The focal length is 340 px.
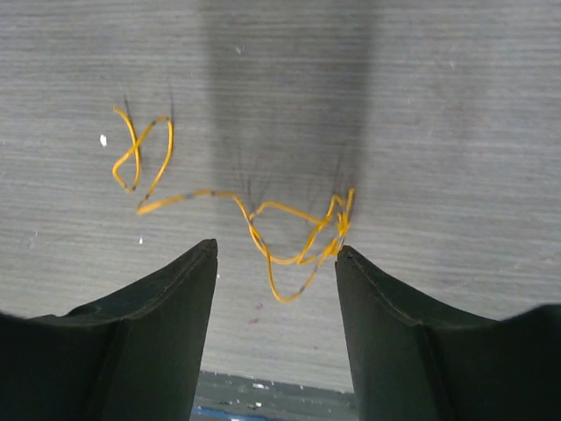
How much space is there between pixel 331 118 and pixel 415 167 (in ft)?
0.141

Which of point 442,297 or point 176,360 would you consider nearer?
point 176,360

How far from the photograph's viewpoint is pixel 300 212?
17.2cm

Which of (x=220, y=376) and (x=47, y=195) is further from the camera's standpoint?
(x=220, y=376)

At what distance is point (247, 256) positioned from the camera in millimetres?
194

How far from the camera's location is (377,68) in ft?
0.428

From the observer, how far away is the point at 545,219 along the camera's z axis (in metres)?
0.154

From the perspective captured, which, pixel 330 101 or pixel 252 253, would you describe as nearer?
pixel 330 101

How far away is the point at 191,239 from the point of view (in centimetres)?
19.3

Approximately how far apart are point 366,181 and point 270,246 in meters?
0.064

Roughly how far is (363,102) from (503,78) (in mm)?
51

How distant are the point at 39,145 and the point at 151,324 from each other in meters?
0.148

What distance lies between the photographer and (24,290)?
0.804 feet

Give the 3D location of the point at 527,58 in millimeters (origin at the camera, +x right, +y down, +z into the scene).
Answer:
(87, -54, 121)

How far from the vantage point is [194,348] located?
113 millimetres

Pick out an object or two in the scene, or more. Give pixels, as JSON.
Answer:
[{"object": "cables", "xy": [338, 226]}]

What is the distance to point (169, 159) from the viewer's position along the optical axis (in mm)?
166

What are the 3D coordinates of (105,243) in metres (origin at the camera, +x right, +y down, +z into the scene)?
(-0.106, 0.020, 0.205)
